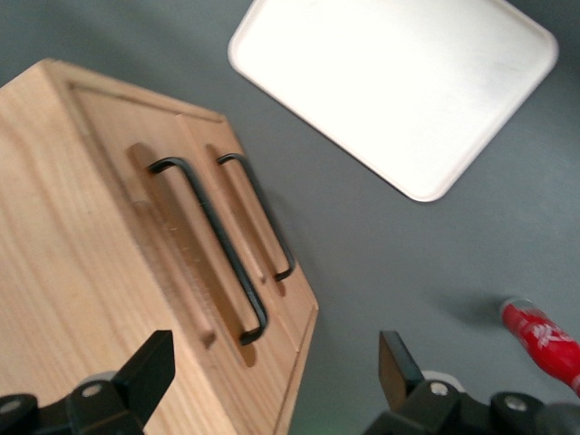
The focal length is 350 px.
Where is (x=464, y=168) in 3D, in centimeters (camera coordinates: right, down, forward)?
(24.2, -7.1, 49.4)

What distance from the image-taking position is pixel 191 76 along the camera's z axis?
0.537 metres

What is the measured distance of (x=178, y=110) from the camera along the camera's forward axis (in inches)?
15.28

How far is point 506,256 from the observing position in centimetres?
50.7

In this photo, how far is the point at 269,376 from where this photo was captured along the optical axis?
316 mm

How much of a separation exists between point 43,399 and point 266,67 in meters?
0.466

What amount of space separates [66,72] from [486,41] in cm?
48.6

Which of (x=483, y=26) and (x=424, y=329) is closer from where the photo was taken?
(x=483, y=26)

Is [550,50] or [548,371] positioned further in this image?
[550,50]

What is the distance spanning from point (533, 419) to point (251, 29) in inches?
21.52

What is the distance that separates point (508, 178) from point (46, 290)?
1.794 ft

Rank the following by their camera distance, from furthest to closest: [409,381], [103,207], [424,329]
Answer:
[424,329], [103,207], [409,381]

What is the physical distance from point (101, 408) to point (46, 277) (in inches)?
8.17

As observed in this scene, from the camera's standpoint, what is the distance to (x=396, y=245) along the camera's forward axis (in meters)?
0.533

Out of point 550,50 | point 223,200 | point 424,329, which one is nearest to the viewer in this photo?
point 223,200

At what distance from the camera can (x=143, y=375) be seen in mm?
114

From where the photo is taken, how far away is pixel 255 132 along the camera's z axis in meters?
0.538

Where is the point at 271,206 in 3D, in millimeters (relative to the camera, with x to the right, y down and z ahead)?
(-36, -19, 556)

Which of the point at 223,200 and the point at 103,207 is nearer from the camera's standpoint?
the point at 103,207

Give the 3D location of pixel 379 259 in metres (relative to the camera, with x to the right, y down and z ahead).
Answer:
(0.132, 0.065, 0.541)

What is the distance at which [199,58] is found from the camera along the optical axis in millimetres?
529

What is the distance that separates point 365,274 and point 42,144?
17.58 inches

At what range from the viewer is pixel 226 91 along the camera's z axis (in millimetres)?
533
